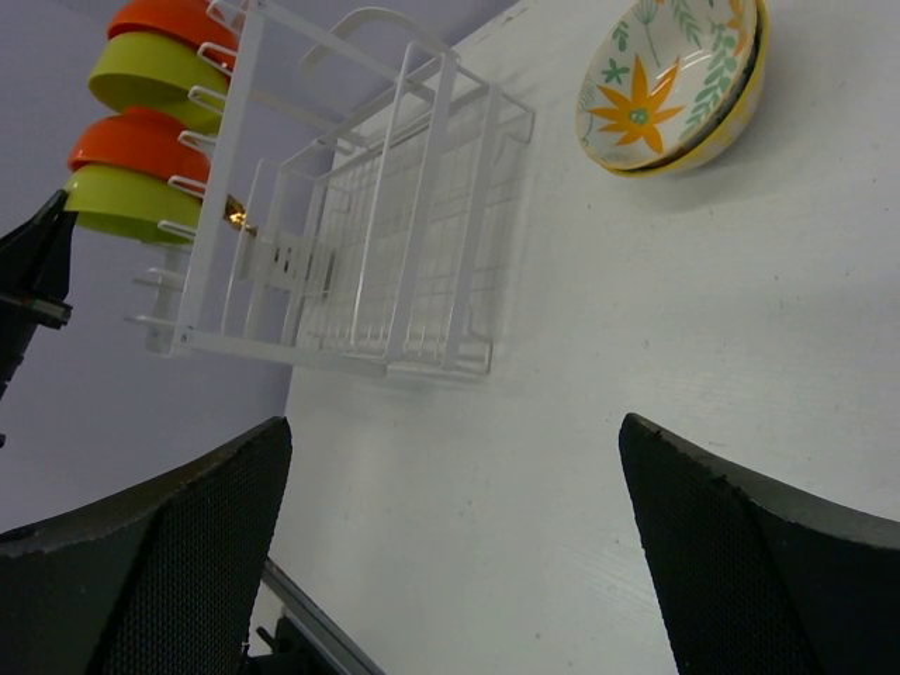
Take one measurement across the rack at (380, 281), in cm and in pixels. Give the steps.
True span ≈ 25.7 cm
Opposite edges: (211, 170), (507, 223)
Span in the image = sqrt((507 - 211)^2 + (223 - 170)^2) = 301 px
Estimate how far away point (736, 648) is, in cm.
8.7
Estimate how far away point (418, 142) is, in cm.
67.7
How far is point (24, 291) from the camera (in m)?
0.403
